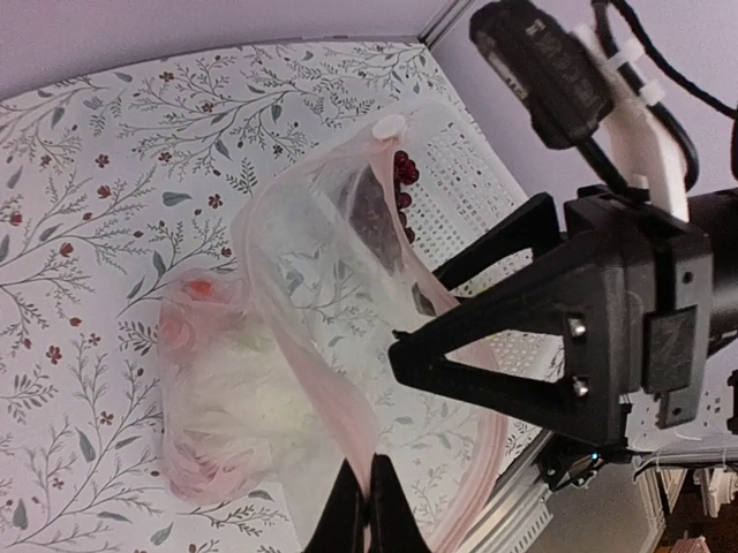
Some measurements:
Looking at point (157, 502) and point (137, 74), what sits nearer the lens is point (157, 502).
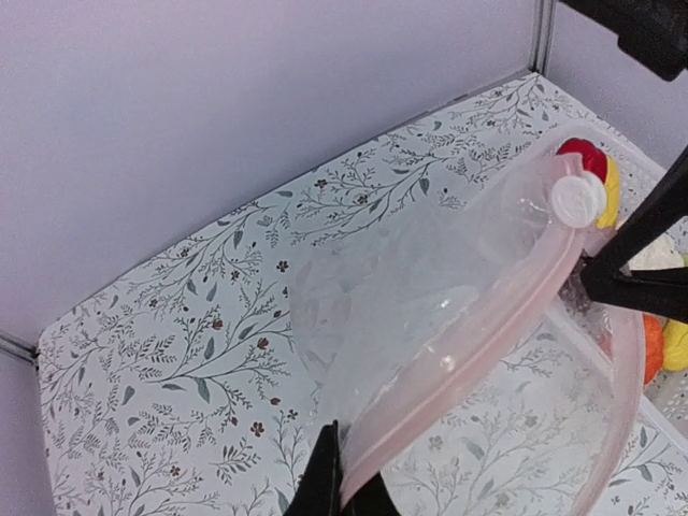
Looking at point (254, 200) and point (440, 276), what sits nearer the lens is point (440, 276).
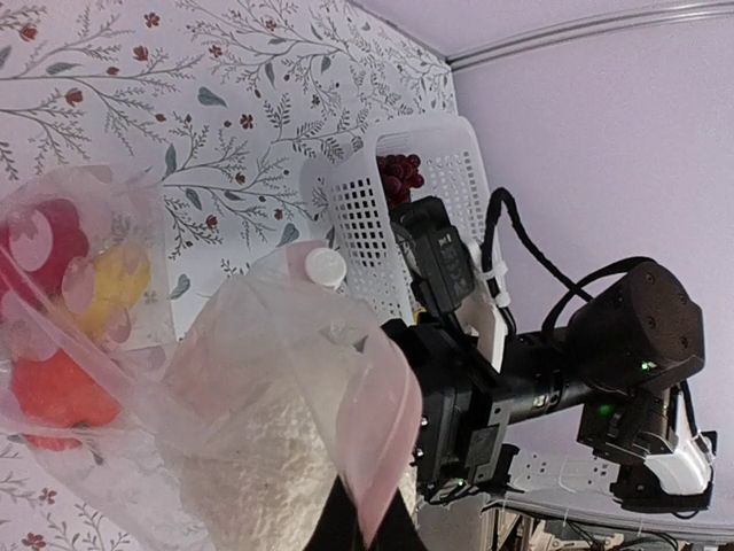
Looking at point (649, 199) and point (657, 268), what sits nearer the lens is point (657, 268).
